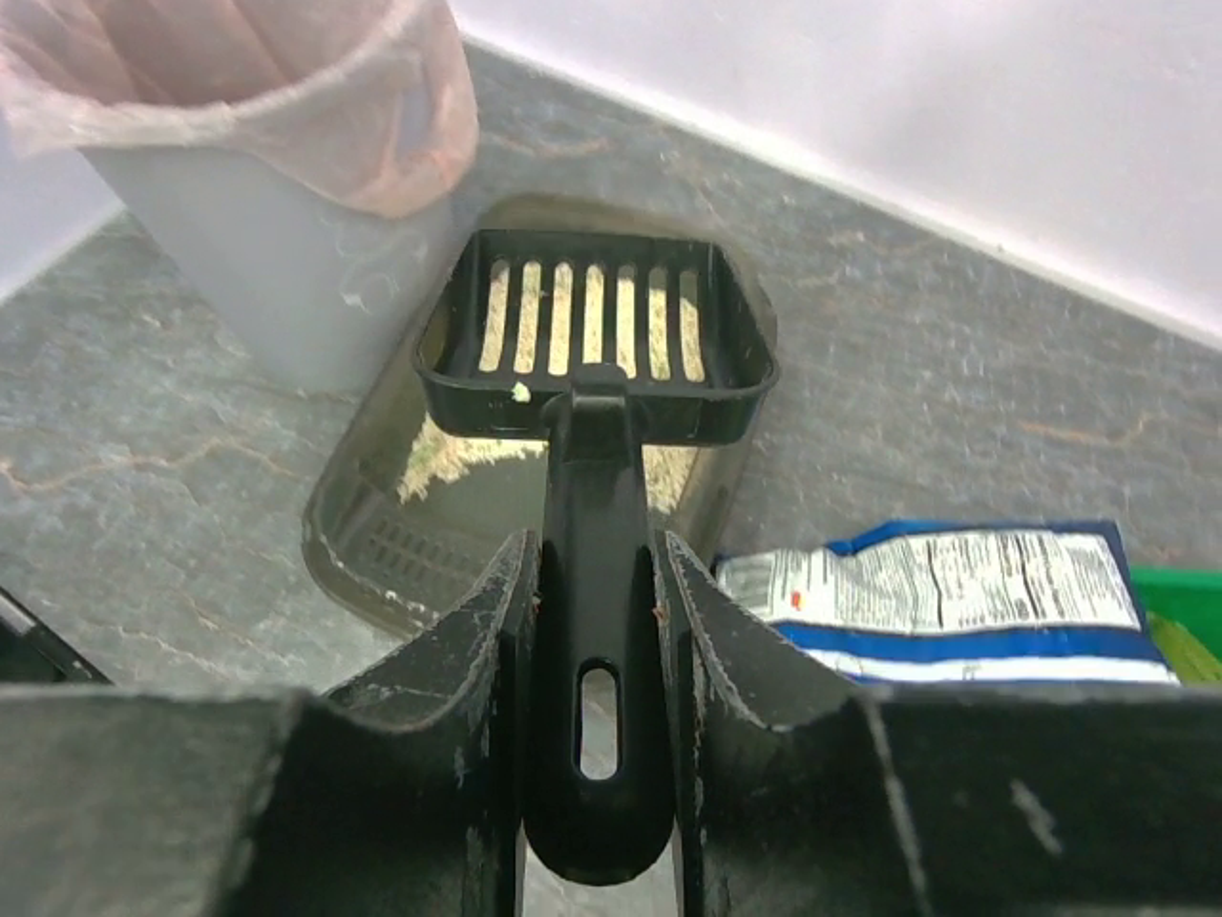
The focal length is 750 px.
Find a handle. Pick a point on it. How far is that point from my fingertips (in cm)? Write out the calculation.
Where the fingertips would meet: at (596, 551), depth ≈ 14.9 cm
Handle: at (600, 831), depth ≈ 10.4 cm
Forward = object depth − fingertip depth = 10.4 − 14.9 = -4.5 cm
Right of the fingertips ≈ 0.1 cm
Down from the fingertips ≈ 3.4 cm
Total distance = √(forward² + right² + down²) = √((-4.5)² + 0.1² + 3.4²) = 5.6 cm
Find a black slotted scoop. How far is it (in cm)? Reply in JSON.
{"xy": [600, 344], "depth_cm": 23.3}
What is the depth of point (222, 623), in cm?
51.8
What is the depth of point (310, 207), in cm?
44.7
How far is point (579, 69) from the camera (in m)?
0.821
